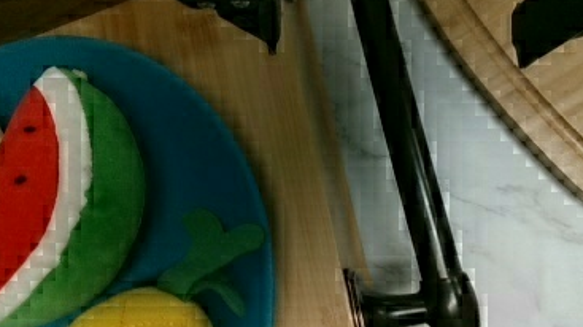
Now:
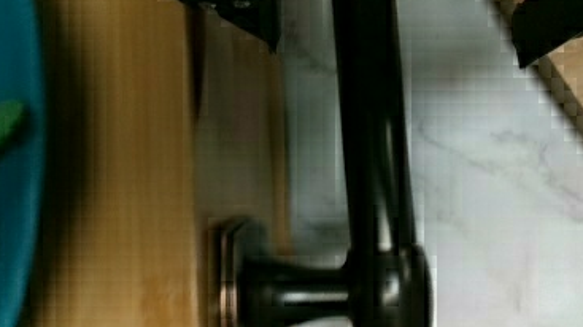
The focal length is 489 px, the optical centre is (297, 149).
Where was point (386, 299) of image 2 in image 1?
[450, 308]
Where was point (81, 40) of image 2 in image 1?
[264, 181]
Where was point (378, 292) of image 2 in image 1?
[444, 305]
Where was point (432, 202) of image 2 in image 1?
[465, 241]
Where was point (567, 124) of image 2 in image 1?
[549, 175]
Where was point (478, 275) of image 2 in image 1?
[506, 288]
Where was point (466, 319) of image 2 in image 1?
[503, 322]
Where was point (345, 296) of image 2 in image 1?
[424, 309]
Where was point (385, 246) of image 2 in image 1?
[444, 275]
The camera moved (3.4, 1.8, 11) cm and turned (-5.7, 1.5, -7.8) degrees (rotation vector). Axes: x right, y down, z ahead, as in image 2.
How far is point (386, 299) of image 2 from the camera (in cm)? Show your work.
Match in image 1: (450, 308)
Lens distortion: small
Corrected for the turn = (450, 308) rotated by (5.7, -1.5, 7.8) degrees = (413, 272)
Shift in x = 413 − 386 = 27 px
Pixels from centre = 413 − 297 = 116 px
Depth = (focal length × move right − pixels from centre × move ahead) ÷ shift = (489 × 3.4 − 116 × 11) ÷ 27 = (1662.6 − 1276) ÷ 27 = 386.6 ÷ 27 = 14.3 cm
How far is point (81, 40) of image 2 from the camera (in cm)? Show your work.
Match in image 1: (264, 181)
Lens distortion: small
Corrected for the turn = (264, 181) rotated by (5.7, -1.5, 7.8) degrees = (250, 127)
Shift in x = 250 − 81 = 169 px
Pixels from centre = 250 − 297 = -47 px
Depth = (focal length × move right − pixels from centre × move ahead) ÷ shift = (489 × 3.4 − (-47) × 11) ÷ 169 = (1662.6 − (-517)) ÷ 169 = 2179.6 ÷ 169 = 12.9 cm
